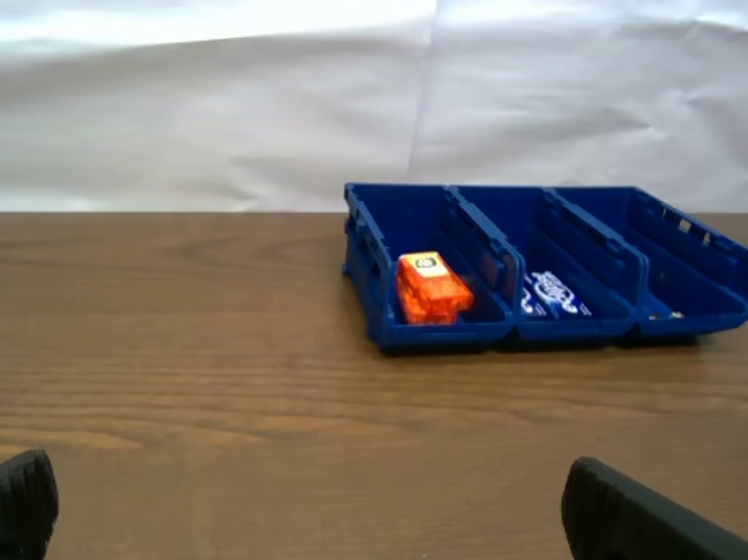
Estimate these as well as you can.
> How far forward until the jaws are level with the blue tray at x=646, y=265?
A: 167 centimeters B: 30 centimeters C: 94 centimeters D: 53 centimeters
B
> Looking at the image, is the blue tray at x=646, y=265 situated on the gripper's left or right?
A: left B: right
B
> How much lateral travel brings the tool tip in line with the orange candy?
A: left 8 centimeters B: right 8 centimeters
B
